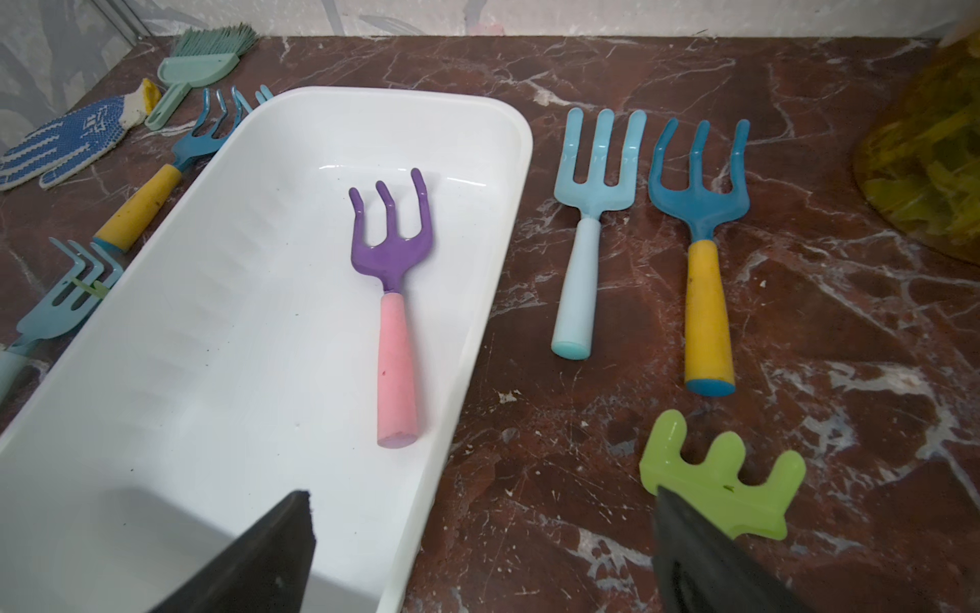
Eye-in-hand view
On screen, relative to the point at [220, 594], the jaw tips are higher.
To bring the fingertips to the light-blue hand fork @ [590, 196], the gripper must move 90 millimeters to the right, 38 millimeters up and 232 millimeters forward.
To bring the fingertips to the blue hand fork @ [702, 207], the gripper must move 171 millimeters to the right, 34 millimeters up and 210 millimeters forward.
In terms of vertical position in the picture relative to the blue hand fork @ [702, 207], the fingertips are further down.
